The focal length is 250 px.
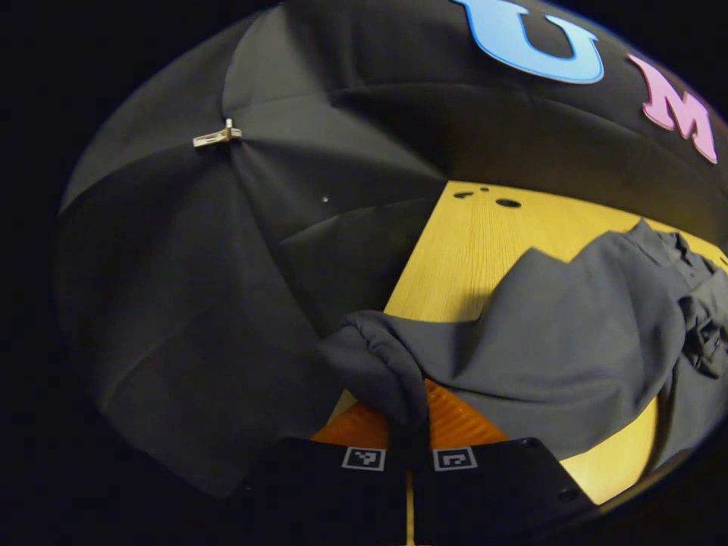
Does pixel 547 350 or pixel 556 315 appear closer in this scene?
pixel 547 350

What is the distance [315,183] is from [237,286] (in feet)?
0.953

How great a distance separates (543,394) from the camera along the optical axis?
0.354ft

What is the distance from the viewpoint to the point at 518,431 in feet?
0.301

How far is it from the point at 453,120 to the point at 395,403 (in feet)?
1.769

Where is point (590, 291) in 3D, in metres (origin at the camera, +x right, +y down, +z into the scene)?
(0.240, 0.022, 0.176)

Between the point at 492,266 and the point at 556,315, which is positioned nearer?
the point at 556,315

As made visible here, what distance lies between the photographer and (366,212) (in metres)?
0.544

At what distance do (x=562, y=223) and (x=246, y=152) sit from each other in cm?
63.1

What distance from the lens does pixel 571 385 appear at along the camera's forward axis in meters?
0.105

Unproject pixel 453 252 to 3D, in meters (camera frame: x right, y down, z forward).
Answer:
(0.118, -0.031, 0.305)

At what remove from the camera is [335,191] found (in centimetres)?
50.5

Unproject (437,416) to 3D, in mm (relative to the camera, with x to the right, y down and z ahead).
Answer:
(30, 75, 89)

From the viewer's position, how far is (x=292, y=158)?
1.429 feet

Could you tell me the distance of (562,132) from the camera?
0.949 ft

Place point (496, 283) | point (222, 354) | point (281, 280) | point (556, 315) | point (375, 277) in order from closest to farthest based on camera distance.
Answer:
1. point (556, 315)
2. point (496, 283)
3. point (222, 354)
4. point (281, 280)
5. point (375, 277)

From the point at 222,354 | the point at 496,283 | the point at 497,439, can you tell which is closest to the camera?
the point at 497,439

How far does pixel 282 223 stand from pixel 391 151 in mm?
298

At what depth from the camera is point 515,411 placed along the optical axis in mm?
105

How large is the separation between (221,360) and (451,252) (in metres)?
0.473

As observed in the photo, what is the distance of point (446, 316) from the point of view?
0.714 ft

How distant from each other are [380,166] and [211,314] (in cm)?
49.8

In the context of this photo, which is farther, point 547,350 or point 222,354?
point 222,354
